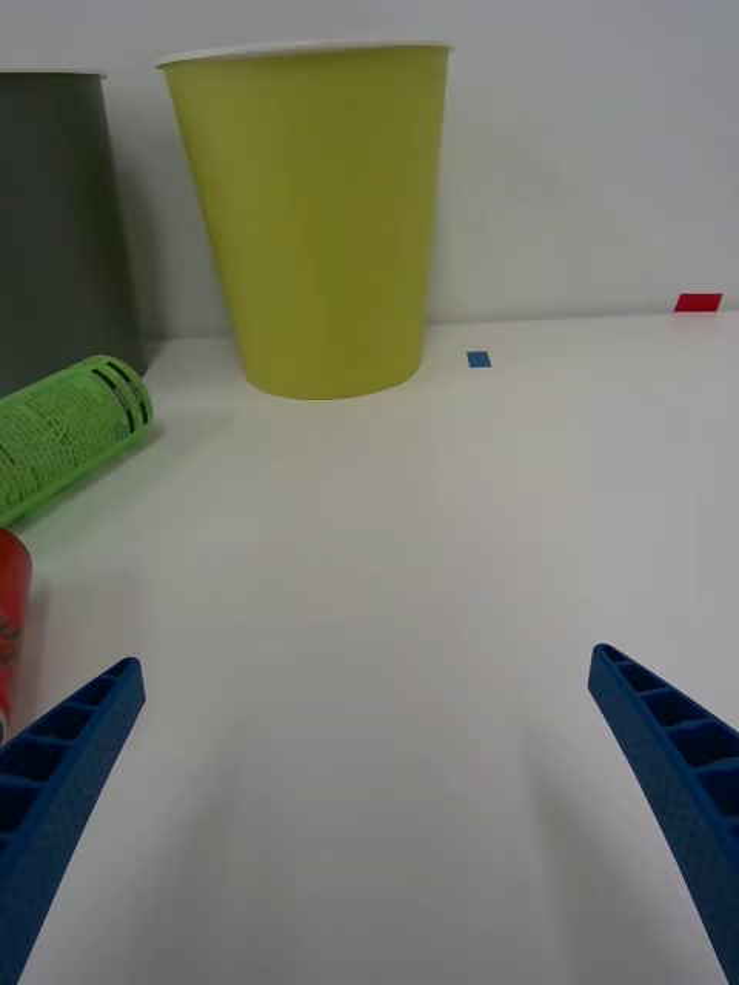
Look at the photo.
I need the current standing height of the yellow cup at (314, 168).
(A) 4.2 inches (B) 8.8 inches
B
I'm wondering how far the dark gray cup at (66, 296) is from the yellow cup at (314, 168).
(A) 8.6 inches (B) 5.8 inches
A
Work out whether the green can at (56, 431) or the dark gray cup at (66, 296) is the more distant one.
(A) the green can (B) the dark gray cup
B
